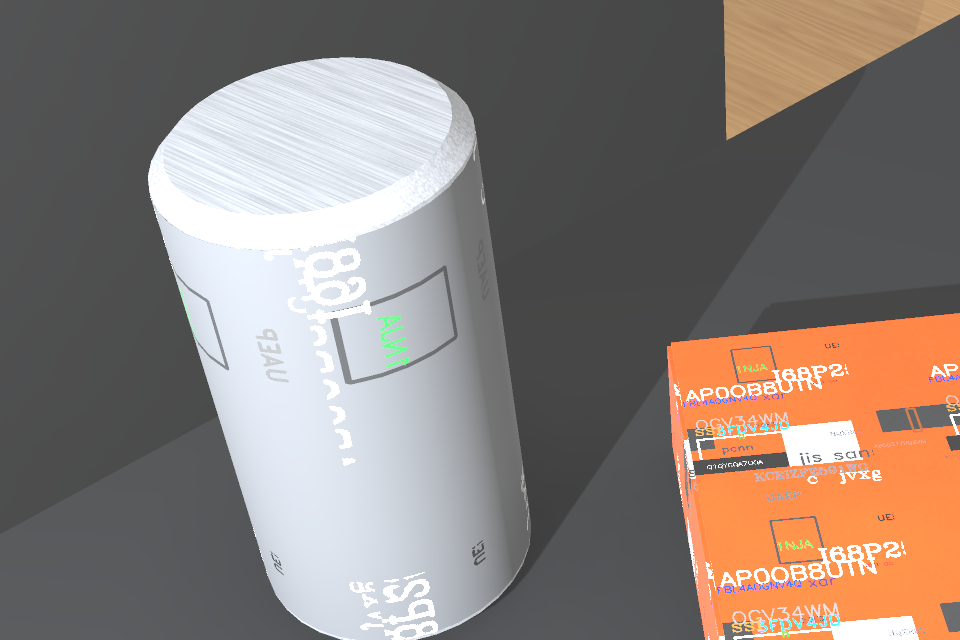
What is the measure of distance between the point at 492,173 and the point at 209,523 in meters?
0.541

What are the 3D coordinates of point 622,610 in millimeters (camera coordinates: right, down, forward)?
(33, 68, 349)

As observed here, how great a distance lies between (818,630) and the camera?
0.295 metres

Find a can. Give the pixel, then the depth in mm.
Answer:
[352, 339], 288 mm

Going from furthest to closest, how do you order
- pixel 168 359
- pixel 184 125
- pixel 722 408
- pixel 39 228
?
1. pixel 168 359
2. pixel 39 228
3. pixel 722 408
4. pixel 184 125

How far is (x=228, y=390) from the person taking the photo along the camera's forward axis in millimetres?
309

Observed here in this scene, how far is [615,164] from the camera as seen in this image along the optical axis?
3.169ft

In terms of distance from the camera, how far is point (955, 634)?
290 millimetres

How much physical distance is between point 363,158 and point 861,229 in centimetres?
21.5

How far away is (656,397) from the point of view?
0.405 meters

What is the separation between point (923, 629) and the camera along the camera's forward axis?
292 millimetres

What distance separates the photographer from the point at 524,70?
0.881 meters

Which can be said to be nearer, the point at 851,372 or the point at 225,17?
the point at 851,372

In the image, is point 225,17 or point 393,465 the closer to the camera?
point 393,465

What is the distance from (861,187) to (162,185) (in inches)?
10.03

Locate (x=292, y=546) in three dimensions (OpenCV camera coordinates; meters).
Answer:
(-0.042, 0.050, 0.332)

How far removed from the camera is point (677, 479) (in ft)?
1.246

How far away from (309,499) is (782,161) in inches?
9.16
